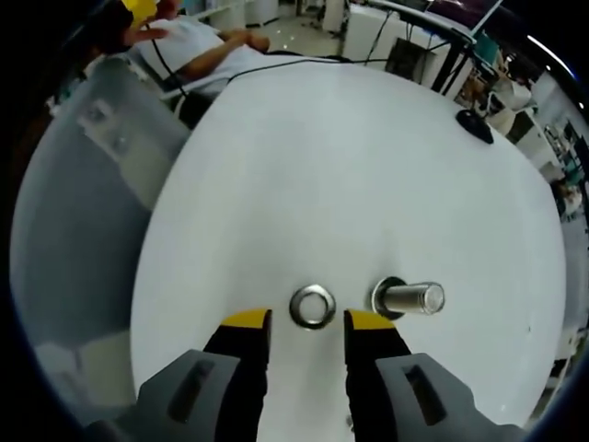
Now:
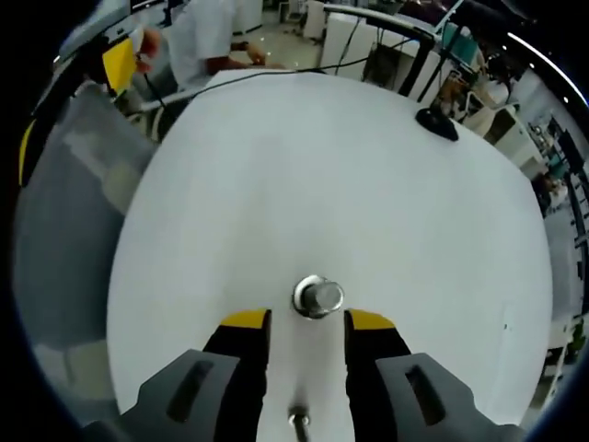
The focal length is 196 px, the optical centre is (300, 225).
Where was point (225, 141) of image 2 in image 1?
[275, 128]
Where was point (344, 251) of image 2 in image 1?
[410, 253]
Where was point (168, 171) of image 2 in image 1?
[208, 158]
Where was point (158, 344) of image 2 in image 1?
hidden
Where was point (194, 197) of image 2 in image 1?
[245, 189]
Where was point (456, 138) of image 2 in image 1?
[491, 141]
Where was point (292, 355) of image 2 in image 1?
hidden
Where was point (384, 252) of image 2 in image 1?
[442, 254]
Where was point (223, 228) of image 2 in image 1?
[283, 226]
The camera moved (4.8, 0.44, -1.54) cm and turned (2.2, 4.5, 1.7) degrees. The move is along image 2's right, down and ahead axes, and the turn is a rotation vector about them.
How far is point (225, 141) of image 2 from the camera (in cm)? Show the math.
In image 1: (275, 128)
Lens distortion: too large to triangulate
Estimated depth ~ 22.0 cm
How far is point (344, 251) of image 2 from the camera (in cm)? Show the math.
In image 1: (410, 253)
Lens distortion: too large to triangulate
Estimated depth ~ 18.2 cm
